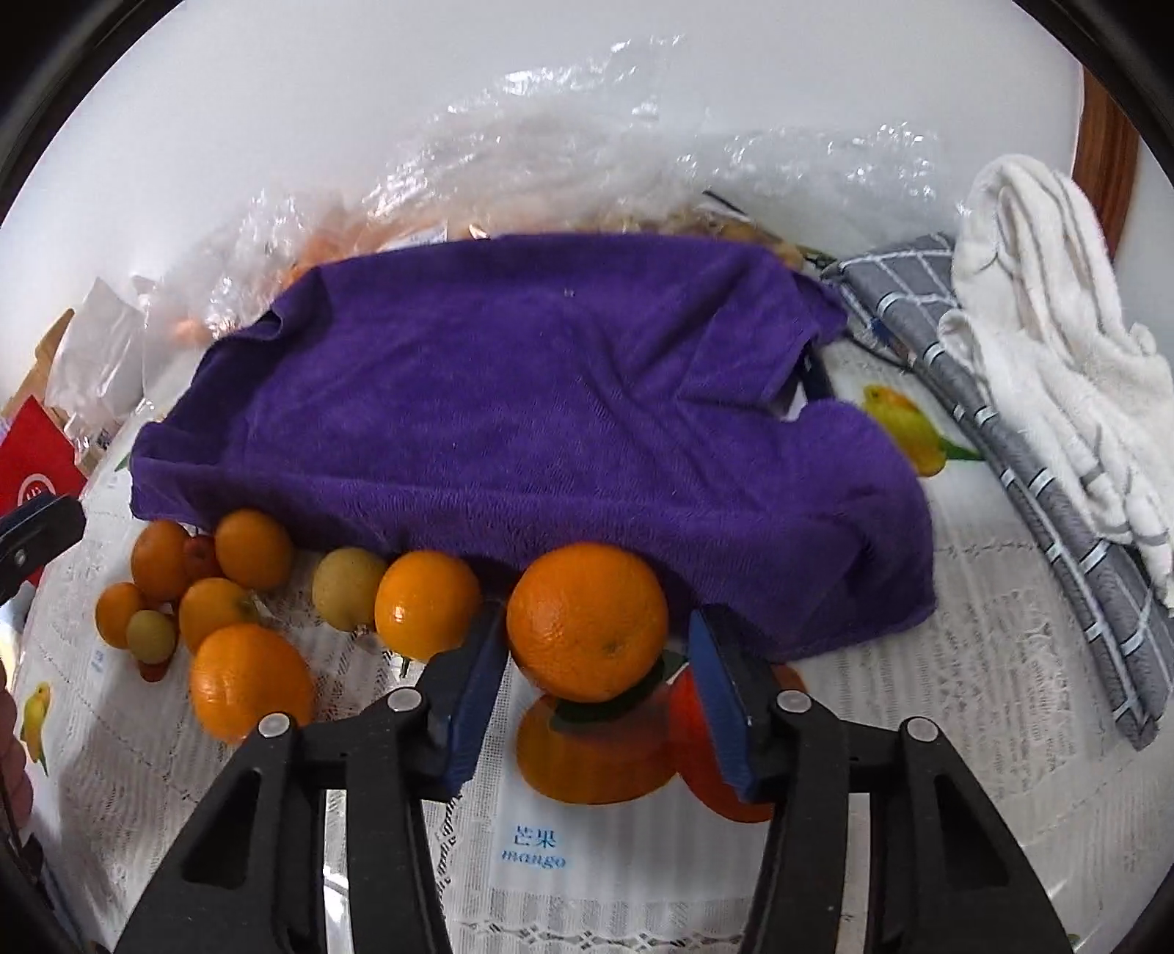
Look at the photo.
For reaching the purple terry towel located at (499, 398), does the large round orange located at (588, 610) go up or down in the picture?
Up.
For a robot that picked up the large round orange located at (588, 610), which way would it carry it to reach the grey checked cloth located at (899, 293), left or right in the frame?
Right.
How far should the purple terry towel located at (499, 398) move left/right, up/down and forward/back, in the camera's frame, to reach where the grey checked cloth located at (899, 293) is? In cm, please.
22 centimetres right, 7 centimetres up, 0 centimetres forward.
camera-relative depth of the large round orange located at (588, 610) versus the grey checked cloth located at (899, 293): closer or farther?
Closer.
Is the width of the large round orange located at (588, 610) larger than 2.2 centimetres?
Yep.
